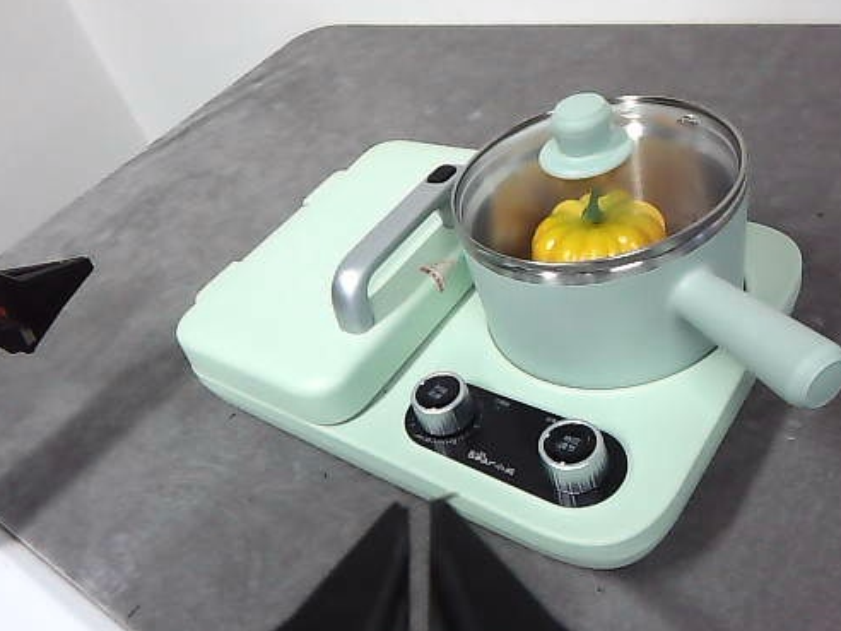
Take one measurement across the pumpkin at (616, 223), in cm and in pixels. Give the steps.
Actual size ≈ 7.6 cm
Edge pixels: (533, 232), (664, 219)
Size in pixels = sqrt((664 - 533)^2 + (232 - 219)^2) = 132 px
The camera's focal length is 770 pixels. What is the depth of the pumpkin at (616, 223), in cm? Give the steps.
Depth = focal length * actual size / size in pixels = 770 * 7.6 / 132 = 44.3 cm
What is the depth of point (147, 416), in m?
0.613
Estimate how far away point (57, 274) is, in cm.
53.3
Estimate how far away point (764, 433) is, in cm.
44.1
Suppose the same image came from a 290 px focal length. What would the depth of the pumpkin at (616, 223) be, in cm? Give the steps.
Depth = focal length * actual size / size in pixels = 290 * 7.6 / 132 = 16.7 cm
